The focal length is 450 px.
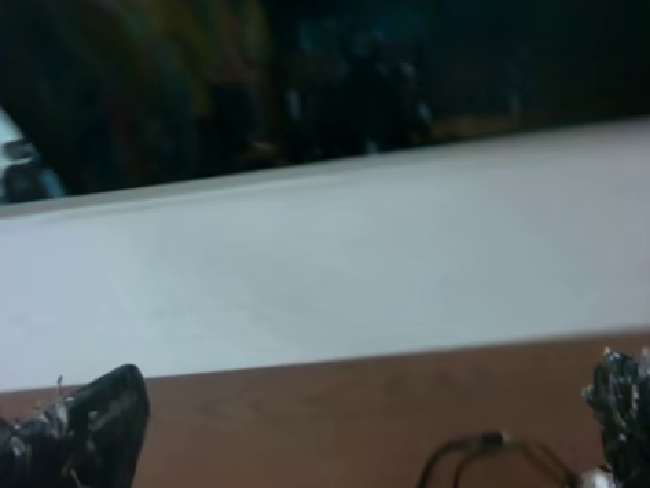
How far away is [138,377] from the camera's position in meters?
0.097

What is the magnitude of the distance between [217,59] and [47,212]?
414 millimetres

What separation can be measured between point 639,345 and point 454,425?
39.3cm

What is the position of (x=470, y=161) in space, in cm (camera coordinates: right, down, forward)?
(24.3, -13.7, 72.4)

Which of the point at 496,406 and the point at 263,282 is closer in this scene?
the point at 496,406

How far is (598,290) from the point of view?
0.784m

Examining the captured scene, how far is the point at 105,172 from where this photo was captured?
827 millimetres

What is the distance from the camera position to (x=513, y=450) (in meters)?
0.623

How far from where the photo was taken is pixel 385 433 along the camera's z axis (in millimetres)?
694

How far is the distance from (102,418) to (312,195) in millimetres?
696

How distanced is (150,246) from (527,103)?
0.705m

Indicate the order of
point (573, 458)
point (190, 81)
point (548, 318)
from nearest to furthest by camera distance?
point (573, 458) < point (190, 81) < point (548, 318)

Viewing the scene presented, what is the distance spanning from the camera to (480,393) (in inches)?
28.96

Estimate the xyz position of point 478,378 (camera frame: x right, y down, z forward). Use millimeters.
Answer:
(272, 237, 767)

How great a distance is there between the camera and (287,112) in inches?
30.18

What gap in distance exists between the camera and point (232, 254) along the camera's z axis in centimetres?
82.4

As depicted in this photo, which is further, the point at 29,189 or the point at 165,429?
the point at 29,189

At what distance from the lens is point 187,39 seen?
29.13 inches

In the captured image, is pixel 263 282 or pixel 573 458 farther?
pixel 263 282

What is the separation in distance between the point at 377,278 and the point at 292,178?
0.237 m

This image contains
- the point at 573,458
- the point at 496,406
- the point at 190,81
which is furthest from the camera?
the point at 190,81

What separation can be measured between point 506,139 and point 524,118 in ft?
0.156

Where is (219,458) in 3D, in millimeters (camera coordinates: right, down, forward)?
(-163, 334, 705)
